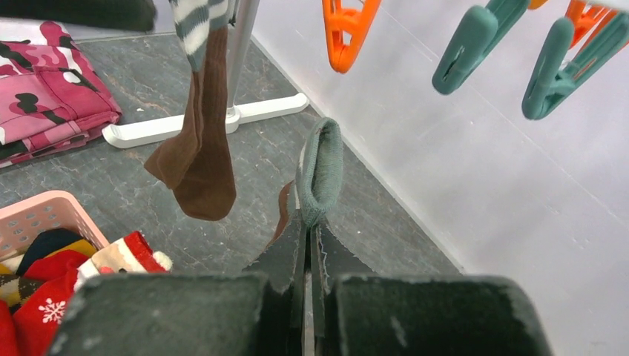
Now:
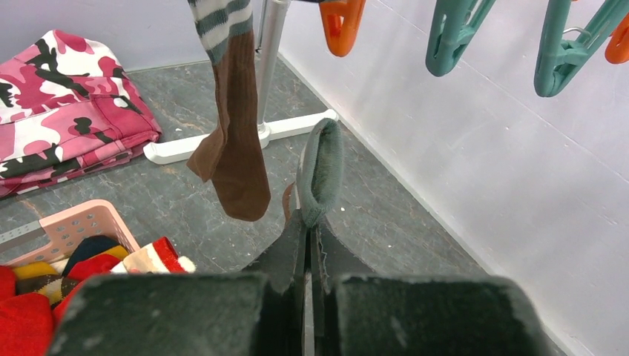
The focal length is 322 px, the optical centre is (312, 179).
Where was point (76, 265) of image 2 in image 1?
[34, 262]
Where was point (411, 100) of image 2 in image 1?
[382, 89]
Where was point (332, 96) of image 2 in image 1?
[302, 78]
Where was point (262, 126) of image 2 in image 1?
[232, 109]
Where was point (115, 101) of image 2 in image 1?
[65, 76]
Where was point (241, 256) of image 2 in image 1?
[214, 246]
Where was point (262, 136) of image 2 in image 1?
[232, 121]
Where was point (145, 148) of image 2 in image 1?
[103, 130]
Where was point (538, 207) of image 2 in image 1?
[493, 196]
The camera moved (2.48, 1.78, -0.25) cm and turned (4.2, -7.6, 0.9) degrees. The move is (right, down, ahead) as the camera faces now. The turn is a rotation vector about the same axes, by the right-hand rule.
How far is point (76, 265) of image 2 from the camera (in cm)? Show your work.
Match in image 1: (34, 262)
Lens distortion: small
Without the rotation = (34, 262) rotated by (-4.2, 7.6, -0.9) degrees = (98, 282)
Shift in x = 98 - 76 = 22 px
Pixels from centre = 98 - 312 = -214 px
Depth = (focal length * move right - pixels from centre * move ahead) / shift = (322 * 2.48 - (-214) * (-0.25)) / 22 = (798.56 - 53.5) / 22 = 745.06 / 22 = 33.9 cm
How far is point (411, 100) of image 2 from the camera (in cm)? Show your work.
Match in image 1: (382, 89)
Lens distortion: small
Without the rotation = (382, 89) rotated by (-4.2, 7.6, -0.9) degrees = (425, 110)
Shift in x = 425 - 411 = 14 px
Pixels from centre = 425 - 312 = 113 px
Depth = (focal length * move right - pixels from centre * move ahead) / shift = (322 * 2.48 - 113 * (-0.25)) / 14 = (798.56 - (-28.25)) / 14 = 826.81 / 14 = 59.1 cm
